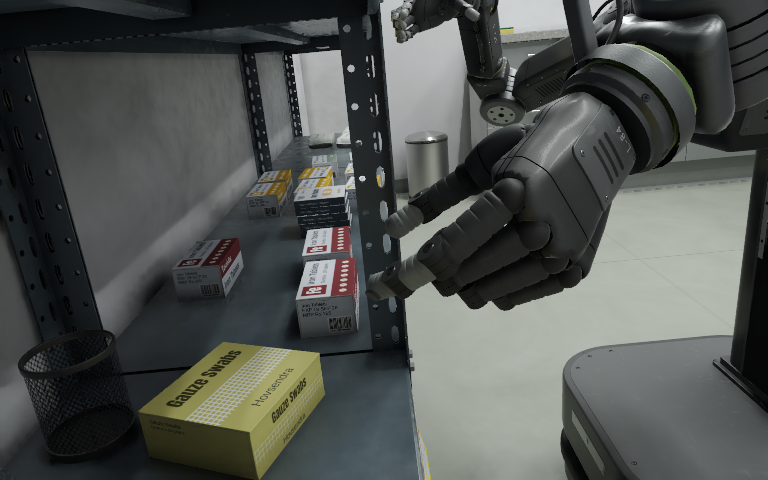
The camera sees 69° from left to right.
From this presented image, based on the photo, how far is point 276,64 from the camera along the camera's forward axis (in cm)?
236.0

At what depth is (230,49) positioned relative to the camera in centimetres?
154.1

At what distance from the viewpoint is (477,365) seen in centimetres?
152.3

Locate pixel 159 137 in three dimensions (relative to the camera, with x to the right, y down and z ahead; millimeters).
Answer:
(-401, -183, 993)

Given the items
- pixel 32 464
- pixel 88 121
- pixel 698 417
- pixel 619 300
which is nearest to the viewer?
pixel 32 464

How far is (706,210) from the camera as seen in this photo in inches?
103.15

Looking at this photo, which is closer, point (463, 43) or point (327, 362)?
point (327, 362)

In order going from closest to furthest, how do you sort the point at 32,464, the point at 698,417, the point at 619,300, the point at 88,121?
the point at 32,464, the point at 88,121, the point at 698,417, the point at 619,300

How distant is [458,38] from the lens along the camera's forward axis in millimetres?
3206

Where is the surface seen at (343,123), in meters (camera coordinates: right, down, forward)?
(-0.243, -0.699, 3.337)

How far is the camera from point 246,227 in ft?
4.03

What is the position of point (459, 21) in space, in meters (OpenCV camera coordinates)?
(0.130, -0.376, 0.958)

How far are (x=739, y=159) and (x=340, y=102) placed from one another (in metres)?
2.25

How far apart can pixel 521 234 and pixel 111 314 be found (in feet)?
2.29

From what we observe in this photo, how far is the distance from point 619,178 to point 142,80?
89.7 centimetres

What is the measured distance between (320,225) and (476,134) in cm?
226.7

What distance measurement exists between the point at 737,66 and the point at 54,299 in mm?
668

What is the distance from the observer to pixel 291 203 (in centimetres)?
140.3

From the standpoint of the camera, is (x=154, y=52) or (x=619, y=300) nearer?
(x=154, y=52)

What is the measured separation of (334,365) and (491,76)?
0.67m

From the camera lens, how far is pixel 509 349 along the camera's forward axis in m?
1.59

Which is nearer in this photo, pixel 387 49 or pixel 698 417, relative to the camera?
pixel 698 417

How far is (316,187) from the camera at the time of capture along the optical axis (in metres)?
1.30
